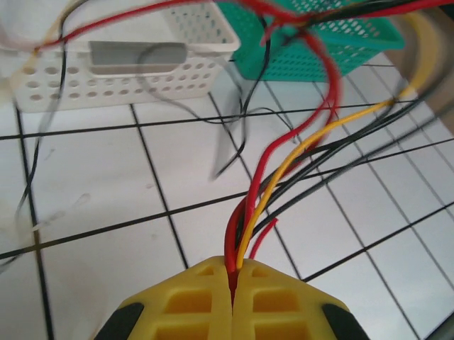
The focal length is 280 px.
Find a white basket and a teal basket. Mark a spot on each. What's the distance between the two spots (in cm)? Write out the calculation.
White basket: at (199, 26), depth ≈ 32.8 cm
Teal basket: at (352, 40), depth ≈ 33.5 cm
Offset in the image plane ≈ 18.3 cm
Depth offset = 33.5 - 32.8 = 0.7 cm
Straight-line distance = √(offset in the image plane² + depth offset²) = √(18.3² + 0.7²) = 18.3 cm
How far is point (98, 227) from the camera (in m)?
0.223
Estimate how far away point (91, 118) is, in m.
0.271
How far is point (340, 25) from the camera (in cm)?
47.7
